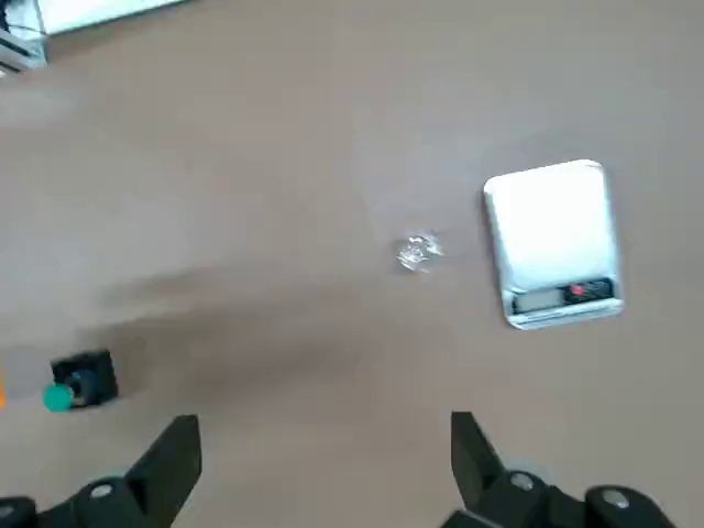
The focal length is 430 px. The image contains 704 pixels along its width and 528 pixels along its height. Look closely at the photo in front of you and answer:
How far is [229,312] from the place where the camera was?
2.023 feet

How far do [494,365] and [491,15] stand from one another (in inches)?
18.44

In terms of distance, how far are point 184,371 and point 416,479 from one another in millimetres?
375

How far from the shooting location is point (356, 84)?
22.61 inches

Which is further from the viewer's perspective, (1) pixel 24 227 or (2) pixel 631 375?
(1) pixel 24 227

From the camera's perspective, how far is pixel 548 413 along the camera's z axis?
1.938 ft

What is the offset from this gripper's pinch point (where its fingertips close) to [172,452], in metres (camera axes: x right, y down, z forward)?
(-0.042, -0.003, -0.038)

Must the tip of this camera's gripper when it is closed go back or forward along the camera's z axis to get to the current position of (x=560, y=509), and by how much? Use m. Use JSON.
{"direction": "back", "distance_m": 0.063}

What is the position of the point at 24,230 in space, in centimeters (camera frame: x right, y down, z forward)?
(-49.0, -5.3, 63.0)

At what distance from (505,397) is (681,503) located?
0.278m

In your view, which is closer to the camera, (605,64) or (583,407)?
(605,64)

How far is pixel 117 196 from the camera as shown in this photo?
2.016 feet

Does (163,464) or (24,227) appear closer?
(163,464)

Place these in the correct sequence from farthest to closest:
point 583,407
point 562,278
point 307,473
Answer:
point 307,473
point 583,407
point 562,278

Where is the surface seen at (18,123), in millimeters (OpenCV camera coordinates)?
(-488, -207, 616)

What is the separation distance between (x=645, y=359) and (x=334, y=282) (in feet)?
1.432

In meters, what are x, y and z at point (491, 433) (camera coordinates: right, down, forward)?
(0.195, 0.238, 0.599)

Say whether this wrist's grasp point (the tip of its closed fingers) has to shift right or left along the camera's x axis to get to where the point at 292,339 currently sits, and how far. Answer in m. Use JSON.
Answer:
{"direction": "left", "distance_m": 0.080}

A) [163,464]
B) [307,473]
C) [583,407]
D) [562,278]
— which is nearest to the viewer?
[163,464]

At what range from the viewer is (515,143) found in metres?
0.565

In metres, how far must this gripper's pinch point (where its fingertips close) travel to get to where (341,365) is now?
0.463

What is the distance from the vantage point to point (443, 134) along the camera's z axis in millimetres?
572

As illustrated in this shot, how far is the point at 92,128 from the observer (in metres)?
0.608

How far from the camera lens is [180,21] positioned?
1.919 ft

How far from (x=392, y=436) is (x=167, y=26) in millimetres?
658

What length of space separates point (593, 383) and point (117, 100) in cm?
77.7

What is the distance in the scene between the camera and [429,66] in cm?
56.5
